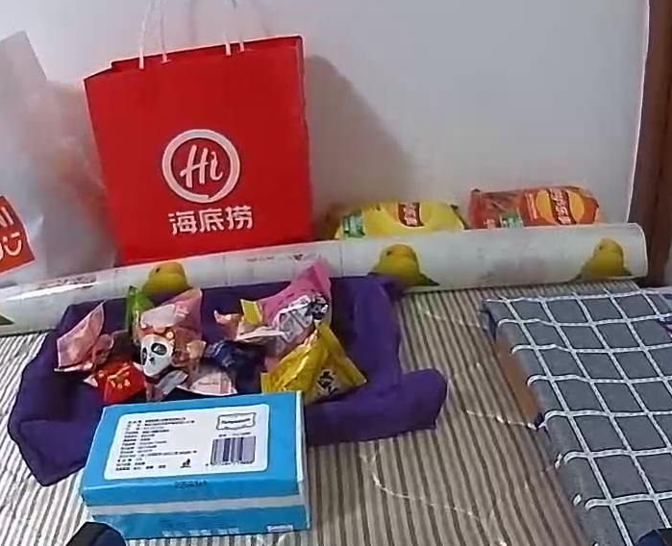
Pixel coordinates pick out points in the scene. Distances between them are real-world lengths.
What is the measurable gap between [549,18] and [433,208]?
0.295 m

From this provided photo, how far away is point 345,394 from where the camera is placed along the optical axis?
1.636 feet

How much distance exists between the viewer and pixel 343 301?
605 millimetres

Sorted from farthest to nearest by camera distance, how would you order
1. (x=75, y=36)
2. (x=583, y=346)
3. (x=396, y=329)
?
(x=75, y=36), (x=396, y=329), (x=583, y=346)

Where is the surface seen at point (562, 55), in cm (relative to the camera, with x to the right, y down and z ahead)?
(28.7, -29.3, 69.7)

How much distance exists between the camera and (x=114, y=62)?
65.2cm

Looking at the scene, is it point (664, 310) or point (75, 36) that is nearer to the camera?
point (664, 310)

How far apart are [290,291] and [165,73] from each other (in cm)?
26.1

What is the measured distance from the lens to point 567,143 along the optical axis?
75.3cm

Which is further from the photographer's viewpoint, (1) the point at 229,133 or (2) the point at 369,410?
(1) the point at 229,133

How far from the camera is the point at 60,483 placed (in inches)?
16.95

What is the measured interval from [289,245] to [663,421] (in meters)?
0.410

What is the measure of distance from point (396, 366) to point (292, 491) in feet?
0.532

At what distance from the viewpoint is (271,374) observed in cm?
49.3

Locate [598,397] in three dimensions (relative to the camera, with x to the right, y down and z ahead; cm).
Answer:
(20.9, 9.6, 43.2)

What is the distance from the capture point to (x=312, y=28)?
2.207 feet

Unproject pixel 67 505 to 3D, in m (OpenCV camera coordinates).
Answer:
(-0.217, 0.175, 0.409)

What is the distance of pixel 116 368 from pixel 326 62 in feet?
1.406

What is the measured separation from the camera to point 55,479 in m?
0.430

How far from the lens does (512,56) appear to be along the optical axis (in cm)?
69.8

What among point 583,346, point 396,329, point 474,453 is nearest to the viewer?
point 474,453

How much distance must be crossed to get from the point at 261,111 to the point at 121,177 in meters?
0.170

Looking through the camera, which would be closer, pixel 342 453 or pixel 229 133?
pixel 342 453
